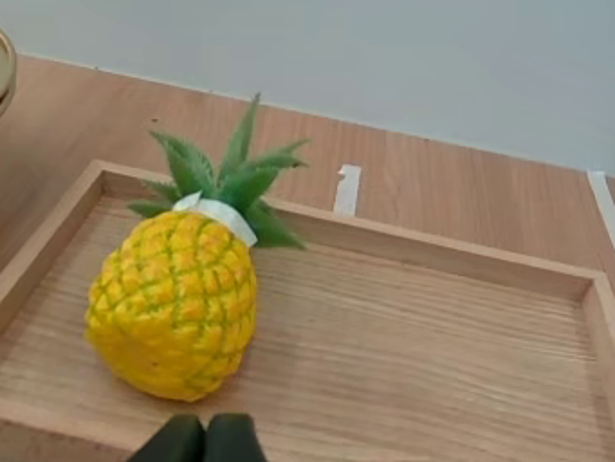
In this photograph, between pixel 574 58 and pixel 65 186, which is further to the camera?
pixel 574 58

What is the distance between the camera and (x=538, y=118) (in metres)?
0.473

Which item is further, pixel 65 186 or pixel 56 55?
pixel 56 55

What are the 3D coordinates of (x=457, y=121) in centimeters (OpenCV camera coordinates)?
(10.2, -7.4, 48.2)

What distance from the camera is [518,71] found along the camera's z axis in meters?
0.456

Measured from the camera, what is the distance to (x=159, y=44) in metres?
0.479

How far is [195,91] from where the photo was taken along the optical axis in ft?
1.614

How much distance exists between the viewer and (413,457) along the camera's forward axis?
0.258 m

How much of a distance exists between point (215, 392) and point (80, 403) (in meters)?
0.050

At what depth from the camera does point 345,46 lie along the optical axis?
0.462 meters

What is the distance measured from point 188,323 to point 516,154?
332mm

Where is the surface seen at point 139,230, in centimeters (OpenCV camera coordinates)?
(-6.1, 0.0, 25.1)

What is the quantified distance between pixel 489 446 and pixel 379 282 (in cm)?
9.8

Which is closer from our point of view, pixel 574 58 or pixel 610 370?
pixel 610 370

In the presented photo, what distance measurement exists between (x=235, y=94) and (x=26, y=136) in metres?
0.148

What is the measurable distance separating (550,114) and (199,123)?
0.233 m

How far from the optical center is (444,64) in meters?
0.460

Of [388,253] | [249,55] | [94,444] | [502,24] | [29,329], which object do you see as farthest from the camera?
[249,55]

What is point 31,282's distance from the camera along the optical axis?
286 mm

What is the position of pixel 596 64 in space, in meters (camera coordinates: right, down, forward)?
(0.181, -0.105, 0.446)

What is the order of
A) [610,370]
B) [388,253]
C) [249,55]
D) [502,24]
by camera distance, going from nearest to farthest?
[610,370] → [388,253] → [502,24] → [249,55]

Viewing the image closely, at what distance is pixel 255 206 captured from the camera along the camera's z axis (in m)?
0.294

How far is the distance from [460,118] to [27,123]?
0.280 m
